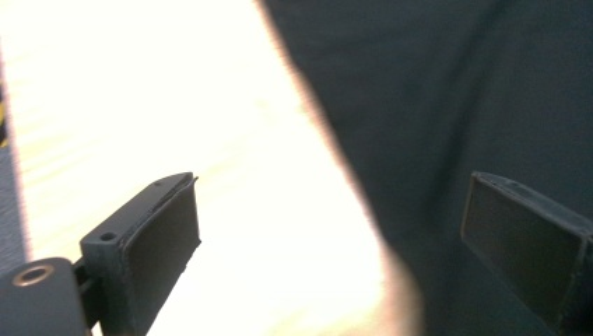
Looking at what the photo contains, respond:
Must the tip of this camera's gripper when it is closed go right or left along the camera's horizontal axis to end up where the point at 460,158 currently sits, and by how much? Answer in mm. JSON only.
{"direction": "right", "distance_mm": 80}

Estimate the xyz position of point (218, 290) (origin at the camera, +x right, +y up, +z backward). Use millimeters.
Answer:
(-39, -60, -150)

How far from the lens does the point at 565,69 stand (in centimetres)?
18.0

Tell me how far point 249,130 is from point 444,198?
116 mm

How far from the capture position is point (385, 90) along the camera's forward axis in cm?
18.6

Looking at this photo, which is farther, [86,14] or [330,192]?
[86,14]

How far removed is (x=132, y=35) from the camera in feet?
0.751

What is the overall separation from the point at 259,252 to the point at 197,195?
0.161 ft

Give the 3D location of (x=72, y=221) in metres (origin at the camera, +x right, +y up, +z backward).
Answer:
(-0.127, -0.030, -0.171)

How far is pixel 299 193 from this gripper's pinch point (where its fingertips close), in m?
0.055

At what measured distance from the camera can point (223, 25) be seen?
225mm

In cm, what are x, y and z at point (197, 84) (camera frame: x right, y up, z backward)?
(-6.7, 5.6, -20.4)

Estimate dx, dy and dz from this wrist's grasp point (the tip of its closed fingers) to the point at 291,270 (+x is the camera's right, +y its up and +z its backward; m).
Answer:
(-0.012, -0.044, -0.038)

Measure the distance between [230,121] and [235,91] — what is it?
0.073 feet

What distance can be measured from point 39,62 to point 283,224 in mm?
223

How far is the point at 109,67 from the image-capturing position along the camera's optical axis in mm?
217

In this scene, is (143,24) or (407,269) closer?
(407,269)

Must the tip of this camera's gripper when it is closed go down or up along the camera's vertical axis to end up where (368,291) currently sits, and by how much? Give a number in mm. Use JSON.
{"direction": "down", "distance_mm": 51}

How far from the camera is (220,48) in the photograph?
216mm

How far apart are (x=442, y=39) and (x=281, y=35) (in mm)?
107

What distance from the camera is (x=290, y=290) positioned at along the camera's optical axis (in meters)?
0.147

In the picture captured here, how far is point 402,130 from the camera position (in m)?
0.174

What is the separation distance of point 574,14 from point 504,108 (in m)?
0.092

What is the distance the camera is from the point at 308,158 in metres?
0.176
